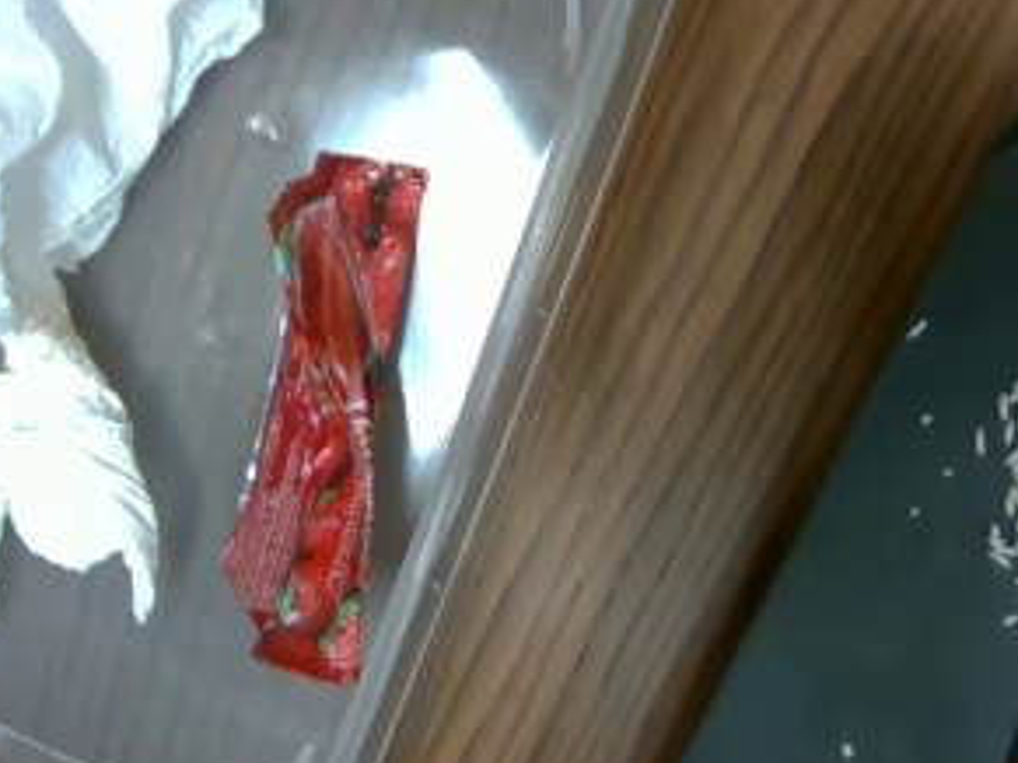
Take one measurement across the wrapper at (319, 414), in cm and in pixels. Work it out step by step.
Real size ≈ 13.5 cm
Opposite edges: (286, 668), (353, 158)
Apparent size = sqrt((353 - 286)^2 + (668 - 158)^2) = 514 px
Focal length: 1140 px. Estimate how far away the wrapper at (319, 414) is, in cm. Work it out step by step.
Depth = focal length * real size / apparent size = 1140 * 13.5 / 514 = 29.9 cm
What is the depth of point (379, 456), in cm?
33.1
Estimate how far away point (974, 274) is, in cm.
29.8
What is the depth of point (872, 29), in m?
0.301
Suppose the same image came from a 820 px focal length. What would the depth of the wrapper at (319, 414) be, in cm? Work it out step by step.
Depth = focal length * real size / apparent size = 820 * 13.5 / 514 = 21.5 cm
